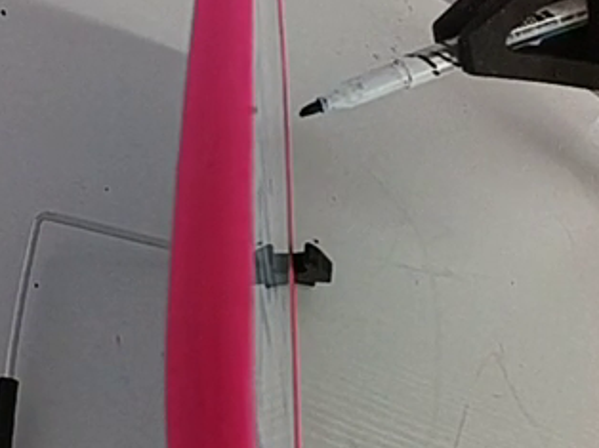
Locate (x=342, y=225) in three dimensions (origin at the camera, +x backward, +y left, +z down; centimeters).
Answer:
(-42.4, -2.8, 0.1)

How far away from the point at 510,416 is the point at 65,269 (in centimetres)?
28.6

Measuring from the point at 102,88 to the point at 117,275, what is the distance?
0.461ft

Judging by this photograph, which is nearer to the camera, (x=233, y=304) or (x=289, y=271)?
(x=233, y=304)

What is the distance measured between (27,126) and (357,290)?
0.230m

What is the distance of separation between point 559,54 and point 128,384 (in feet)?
0.823

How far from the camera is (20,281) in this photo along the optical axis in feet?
1.058

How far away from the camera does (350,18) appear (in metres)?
0.556

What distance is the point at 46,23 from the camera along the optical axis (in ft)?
1.408

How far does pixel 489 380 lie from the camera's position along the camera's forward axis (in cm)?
40.0

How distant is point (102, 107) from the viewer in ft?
1.333

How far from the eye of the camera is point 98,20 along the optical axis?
17.67 inches

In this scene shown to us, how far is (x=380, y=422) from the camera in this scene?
357mm

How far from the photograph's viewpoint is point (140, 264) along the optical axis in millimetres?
356

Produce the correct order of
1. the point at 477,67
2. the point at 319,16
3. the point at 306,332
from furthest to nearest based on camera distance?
the point at 319,16, the point at 306,332, the point at 477,67

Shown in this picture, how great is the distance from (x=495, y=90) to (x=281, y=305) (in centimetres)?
33.2

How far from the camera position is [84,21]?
443mm

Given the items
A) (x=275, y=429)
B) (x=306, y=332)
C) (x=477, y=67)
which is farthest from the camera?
(x=306, y=332)

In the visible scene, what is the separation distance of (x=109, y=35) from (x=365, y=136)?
0.662ft

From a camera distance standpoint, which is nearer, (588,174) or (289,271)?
(289,271)

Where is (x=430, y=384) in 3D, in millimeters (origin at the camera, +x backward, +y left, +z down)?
(-382, -80, 97)

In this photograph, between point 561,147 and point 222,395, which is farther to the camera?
point 561,147

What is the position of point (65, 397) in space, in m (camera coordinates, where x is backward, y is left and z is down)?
(-0.301, 0.116, 0.086)
